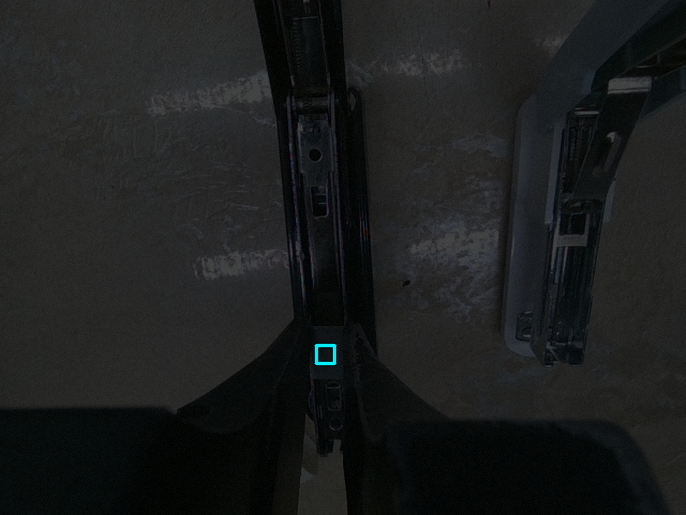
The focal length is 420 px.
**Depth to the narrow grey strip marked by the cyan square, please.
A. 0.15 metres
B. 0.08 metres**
A

